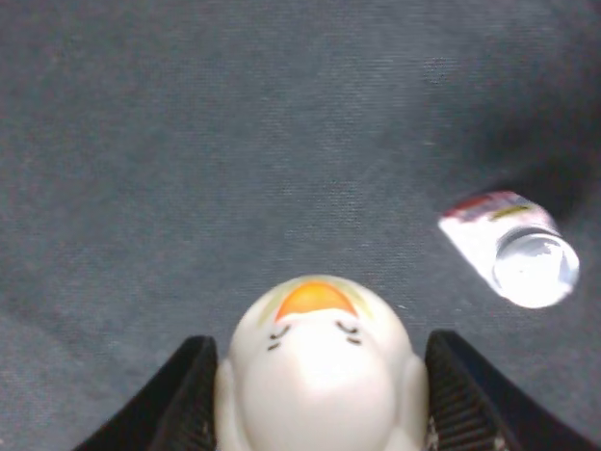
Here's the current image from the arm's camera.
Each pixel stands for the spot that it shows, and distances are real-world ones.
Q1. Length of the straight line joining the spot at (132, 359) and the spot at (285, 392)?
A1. Approximately 26.1 centimetres.

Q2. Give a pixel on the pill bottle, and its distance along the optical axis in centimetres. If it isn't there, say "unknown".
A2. (512, 250), 24.1 centimetres

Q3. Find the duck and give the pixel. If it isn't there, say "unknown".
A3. (319, 376)

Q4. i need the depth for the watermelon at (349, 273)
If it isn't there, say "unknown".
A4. unknown

